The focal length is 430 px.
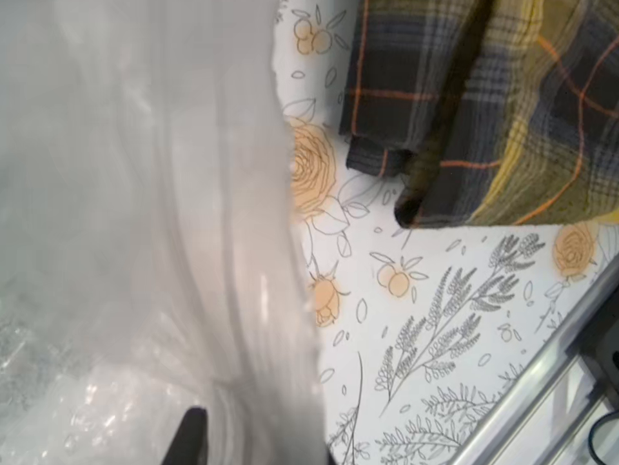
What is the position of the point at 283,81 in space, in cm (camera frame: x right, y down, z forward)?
(-1.1, -5.9, 17.4)

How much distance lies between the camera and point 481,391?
0.241 m

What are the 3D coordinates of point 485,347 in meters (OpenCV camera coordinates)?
(0.083, 0.051, 0.238)

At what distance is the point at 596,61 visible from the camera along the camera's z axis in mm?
180

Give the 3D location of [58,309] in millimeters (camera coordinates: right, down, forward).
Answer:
(-93, 27, 151)

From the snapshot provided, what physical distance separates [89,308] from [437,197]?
0.135m

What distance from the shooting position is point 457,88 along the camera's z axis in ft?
0.511

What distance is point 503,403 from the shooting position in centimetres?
24.8

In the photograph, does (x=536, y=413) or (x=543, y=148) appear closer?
(x=543, y=148)

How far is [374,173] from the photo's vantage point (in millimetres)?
174

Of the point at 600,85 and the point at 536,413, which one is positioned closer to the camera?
the point at 600,85

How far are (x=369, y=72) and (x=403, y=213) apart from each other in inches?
2.17

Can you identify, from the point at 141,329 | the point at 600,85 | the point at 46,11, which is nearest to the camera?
the point at 46,11

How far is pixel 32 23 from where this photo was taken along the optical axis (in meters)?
0.133

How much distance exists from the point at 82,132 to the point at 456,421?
212 mm

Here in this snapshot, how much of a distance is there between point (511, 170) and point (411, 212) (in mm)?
37

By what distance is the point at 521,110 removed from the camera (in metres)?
0.163

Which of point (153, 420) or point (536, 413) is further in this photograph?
point (536, 413)

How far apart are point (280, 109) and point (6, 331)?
13.0 cm

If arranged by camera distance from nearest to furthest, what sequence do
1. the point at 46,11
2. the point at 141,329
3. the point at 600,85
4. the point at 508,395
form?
the point at 46,11
the point at 141,329
the point at 600,85
the point at 508,395

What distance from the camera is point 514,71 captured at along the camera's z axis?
0.152 meters

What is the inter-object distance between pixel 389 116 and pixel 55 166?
0.121m

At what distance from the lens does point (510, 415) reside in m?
0.251
